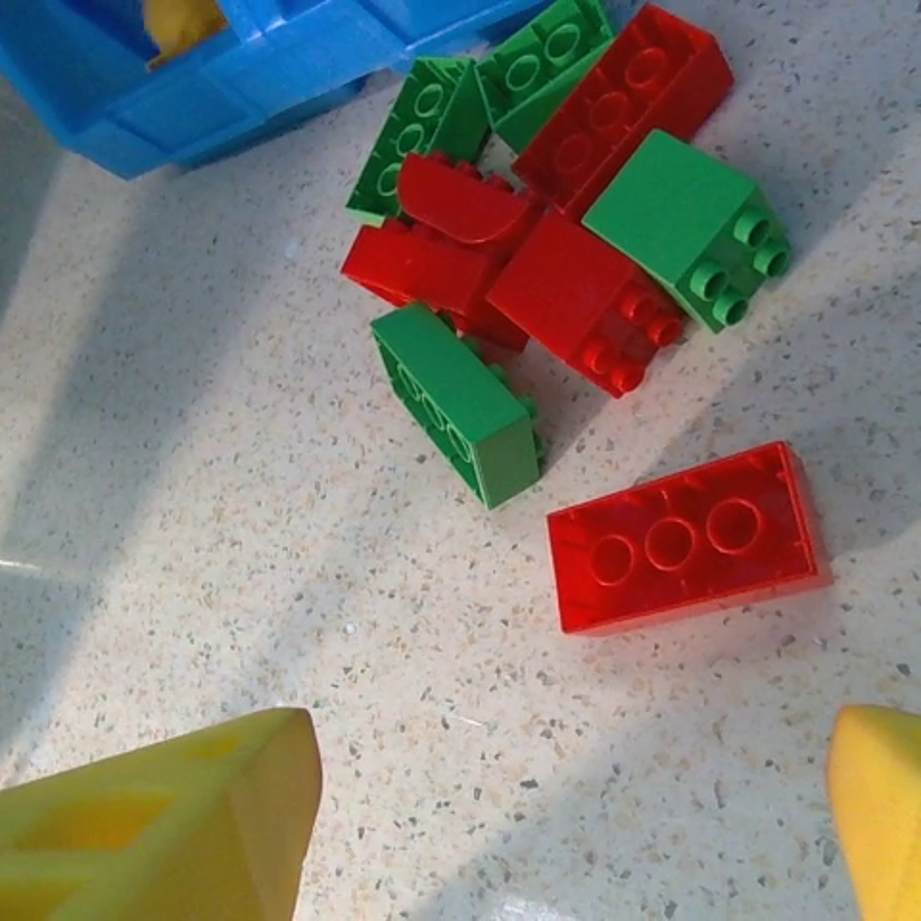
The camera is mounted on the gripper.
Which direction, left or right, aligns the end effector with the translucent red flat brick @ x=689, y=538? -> right
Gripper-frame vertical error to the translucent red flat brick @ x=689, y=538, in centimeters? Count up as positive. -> -2.3
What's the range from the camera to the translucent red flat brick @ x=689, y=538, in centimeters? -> 18.1
